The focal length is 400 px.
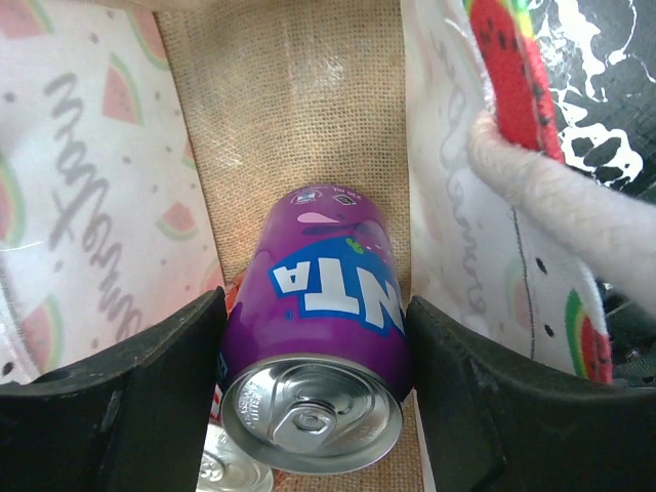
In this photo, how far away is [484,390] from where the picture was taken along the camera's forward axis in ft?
0.242

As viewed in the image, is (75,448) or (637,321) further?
(637,321)

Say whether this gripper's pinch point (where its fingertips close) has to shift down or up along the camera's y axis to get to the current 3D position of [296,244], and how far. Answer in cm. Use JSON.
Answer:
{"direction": "up", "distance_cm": 2.0}

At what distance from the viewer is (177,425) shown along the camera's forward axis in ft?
0.313

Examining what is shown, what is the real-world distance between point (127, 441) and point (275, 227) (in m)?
0.108

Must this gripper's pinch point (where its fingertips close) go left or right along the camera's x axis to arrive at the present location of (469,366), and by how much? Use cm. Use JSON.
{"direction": "right", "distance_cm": 3.3}

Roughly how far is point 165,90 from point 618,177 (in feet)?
0.762

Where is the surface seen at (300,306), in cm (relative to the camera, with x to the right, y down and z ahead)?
(-0.6, 1.7, 11.5)

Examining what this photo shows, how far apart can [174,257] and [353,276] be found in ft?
0.401

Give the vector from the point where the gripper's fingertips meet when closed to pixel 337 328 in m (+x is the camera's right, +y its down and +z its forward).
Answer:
(0.006, 0.003, -0.040)

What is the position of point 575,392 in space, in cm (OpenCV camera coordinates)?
(3.9, 2.2, 6.0)

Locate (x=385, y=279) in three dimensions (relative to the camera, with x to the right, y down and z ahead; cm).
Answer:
(2.3, 1.1, 13.9)

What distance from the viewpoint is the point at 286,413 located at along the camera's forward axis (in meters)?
0.112

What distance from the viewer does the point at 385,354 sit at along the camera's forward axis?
0.112 m

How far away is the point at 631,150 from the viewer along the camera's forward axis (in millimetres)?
192

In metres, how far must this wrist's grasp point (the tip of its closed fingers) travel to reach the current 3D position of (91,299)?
0.094

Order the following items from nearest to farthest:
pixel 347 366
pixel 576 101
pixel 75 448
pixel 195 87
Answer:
pixel 75 448 < pixel 347 366 < pixel 576 101 < pixel 195 87

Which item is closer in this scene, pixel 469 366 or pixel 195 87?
pixel 469 366

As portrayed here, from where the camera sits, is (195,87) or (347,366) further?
(195,87)

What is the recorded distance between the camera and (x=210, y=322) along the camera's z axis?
12.2 cm

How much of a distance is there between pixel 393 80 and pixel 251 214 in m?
0.106

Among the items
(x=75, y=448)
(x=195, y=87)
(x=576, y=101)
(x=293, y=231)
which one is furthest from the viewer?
(x=195, y=87)

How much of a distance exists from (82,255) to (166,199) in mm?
58

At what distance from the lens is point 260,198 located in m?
0.230

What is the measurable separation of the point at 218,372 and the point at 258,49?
15.4 centimetres

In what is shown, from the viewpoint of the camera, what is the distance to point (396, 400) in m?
0.111

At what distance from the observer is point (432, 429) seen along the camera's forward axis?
0.350 feet
